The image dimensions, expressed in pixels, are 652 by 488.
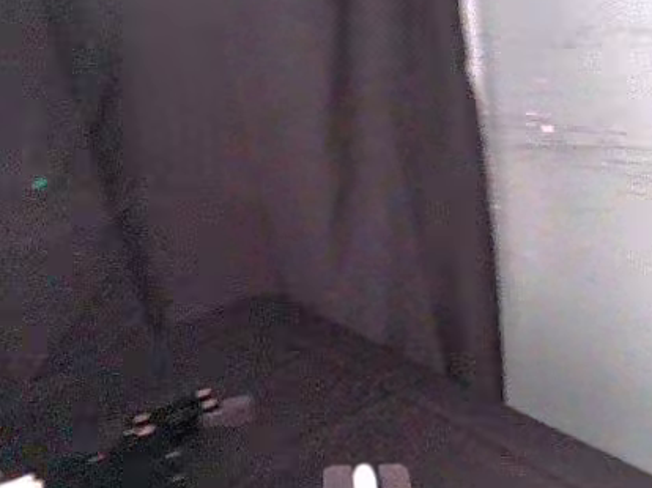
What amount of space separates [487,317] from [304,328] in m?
0.299

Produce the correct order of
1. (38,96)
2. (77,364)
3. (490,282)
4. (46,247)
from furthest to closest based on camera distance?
(490,282) > (77,364) > (46,247) > (38,96)

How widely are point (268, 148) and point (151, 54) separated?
0.187m

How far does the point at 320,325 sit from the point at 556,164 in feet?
1.183

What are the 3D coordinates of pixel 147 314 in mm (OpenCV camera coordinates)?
(-236, 93, 817)

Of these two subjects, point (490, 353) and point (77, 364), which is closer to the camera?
point (77, 364)

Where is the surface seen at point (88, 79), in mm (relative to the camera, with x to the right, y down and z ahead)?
(-269, -187, 701)

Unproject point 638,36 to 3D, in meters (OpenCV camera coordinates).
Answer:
(0.330, -0.219, 0.653)

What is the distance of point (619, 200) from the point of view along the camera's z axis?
73.1 centimetres

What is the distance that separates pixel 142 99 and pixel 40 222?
18.7 cm

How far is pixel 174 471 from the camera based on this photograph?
0.353m

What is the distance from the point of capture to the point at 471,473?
0.477m

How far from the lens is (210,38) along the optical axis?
2.466 feet

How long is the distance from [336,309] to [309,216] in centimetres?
14.9

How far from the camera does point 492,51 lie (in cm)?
80.9

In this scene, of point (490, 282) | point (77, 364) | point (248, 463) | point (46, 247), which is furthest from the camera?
point (490, 282)

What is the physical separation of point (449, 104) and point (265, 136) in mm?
246

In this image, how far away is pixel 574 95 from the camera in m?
0.735

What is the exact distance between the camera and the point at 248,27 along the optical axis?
2.499 ft

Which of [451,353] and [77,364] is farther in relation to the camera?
[451,353]

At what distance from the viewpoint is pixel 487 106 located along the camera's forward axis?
845 millimetres

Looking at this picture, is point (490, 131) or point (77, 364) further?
point (490, 131)

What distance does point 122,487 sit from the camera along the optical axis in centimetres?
34.4
